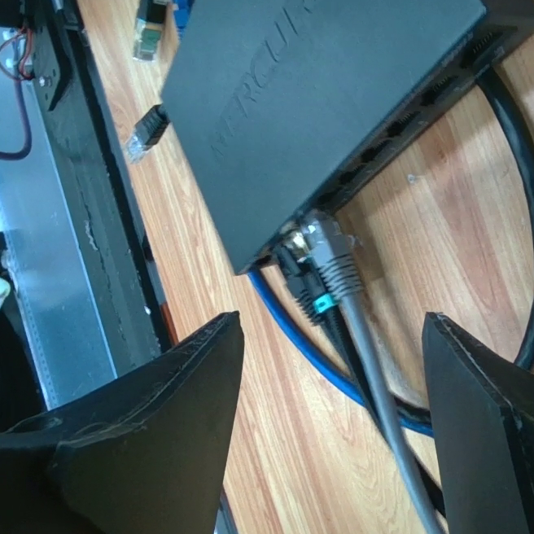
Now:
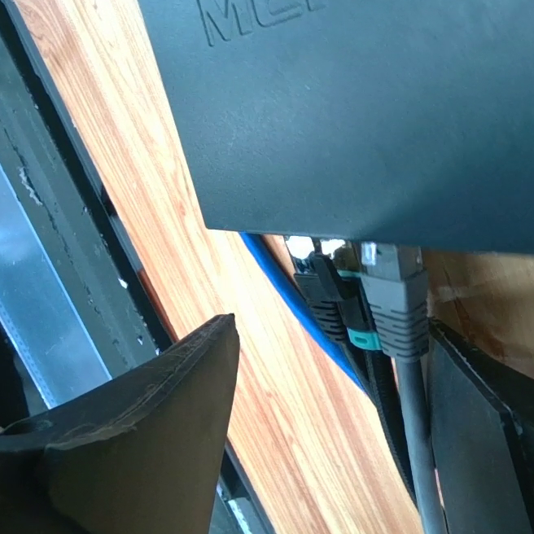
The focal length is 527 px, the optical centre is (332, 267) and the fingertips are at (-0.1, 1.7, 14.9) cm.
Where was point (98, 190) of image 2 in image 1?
[141, 237]
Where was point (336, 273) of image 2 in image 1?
[297, 260]
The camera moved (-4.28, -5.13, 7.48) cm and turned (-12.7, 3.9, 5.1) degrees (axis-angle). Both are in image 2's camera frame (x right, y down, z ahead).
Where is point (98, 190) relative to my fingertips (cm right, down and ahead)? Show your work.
In image 1: (141, 237)
Lens distortion: small
Corrected for the turn = (141, 237) rotated by (12.7, -3.9, -5.1) degrees = (84, 134)
Parallax in y = 134 - 190 = -56 px
Pixels from centre = 134 - 267 = -133 px
Depth = (focal length × move down - pixels from centre × move ahead) / parallax = (527 × (-5.13) - (-133) × 7.48) / (-56) = (-2703.51 - (-994.84)) / (-56) = -1708.67 / (-56) = 30.5 cm
Right of the camera = (x - centre x) × depth / focal length = (98 - 332) × 30.5 / 527 = -13.5 cm
Down from the camera = (y - centre y) × depth / focal length = (190 - 267) × 30.5 / 527 = -4.5 cm
Offset = (right, down, depth) - fingertips = (-13.5, -4.5, 30.5) - (-0.1, 1.7, 14.9) = (-13.4, -6.2, 15.6) cm
Between the fingers? no
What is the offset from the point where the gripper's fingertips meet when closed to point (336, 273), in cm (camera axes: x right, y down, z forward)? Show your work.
In image 1: (297, 260)
Lens distortion: small
Corrected for the turn = (297, 260) rotated by (12.7, -3.9, -5.1) degrees = (253, 145)
Parallax in y = 145 - 273 = -128 px
Pixels from centre = 145 - 267 = -122 px
Depth = (focal length × move down - pixels from centre × move ahead) / parallax = (527 × (-5.13) - (-122) × 7.48) / (-128) = (-2703.51 - (-912.56)) / (-128) = -1790.95 / (-128) = 14.0 cm
Right of the camera = (x - centre x) × depth / focal length = (336 - 332) × 14.0 / 527 = 0.1 cm
Down from the camera = (y - centre y) × depth / focal length = (273 - 267) × 14.0 / 527 = 0.2 cm
Offset = (right, down, depth) - fingertips = (0.1, 0.2, 14.0) - (-0.1, 1.7, 14.9) = (0.2, -1.5, -0.9) cm
Between the fingers? maybe
